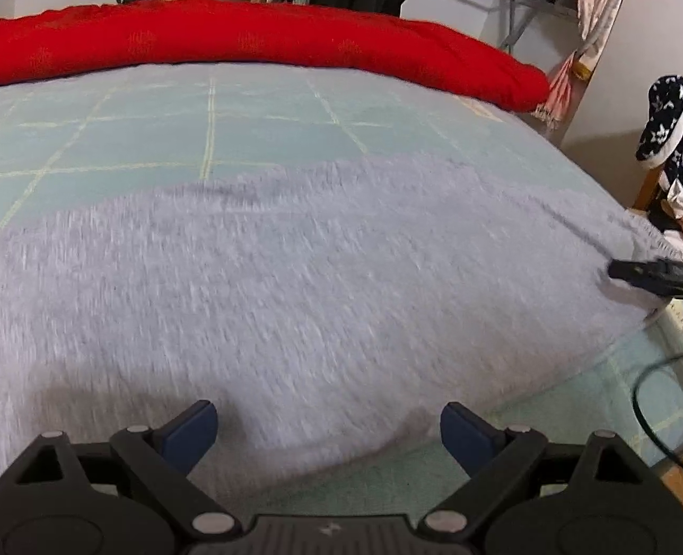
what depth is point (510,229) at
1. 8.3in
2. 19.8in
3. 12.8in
3
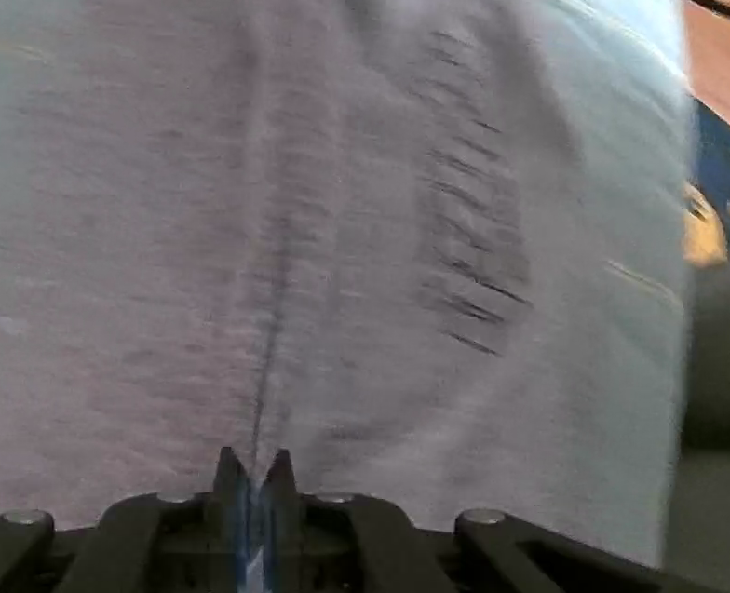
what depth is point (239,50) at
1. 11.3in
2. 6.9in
1
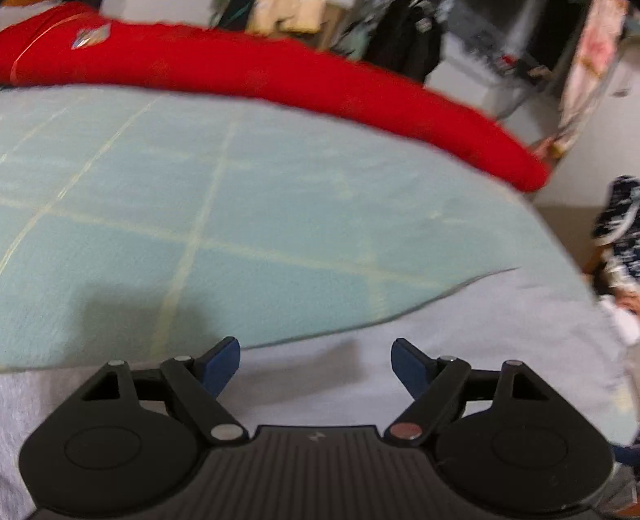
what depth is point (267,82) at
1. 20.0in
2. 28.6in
1
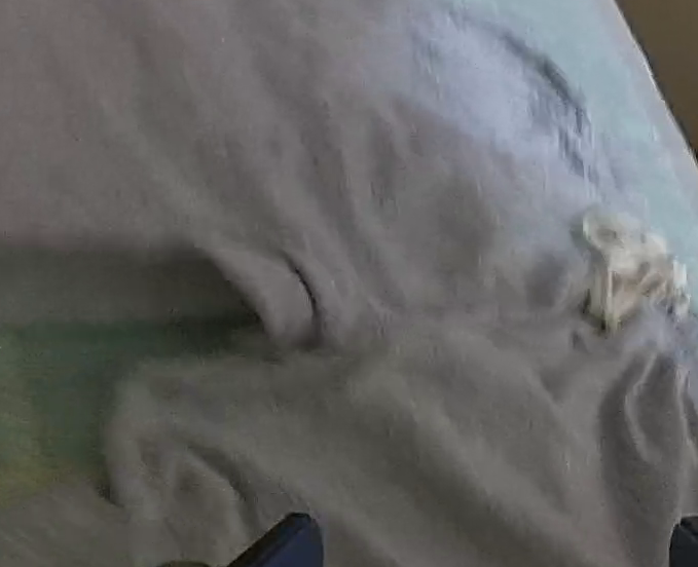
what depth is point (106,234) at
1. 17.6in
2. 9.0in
2
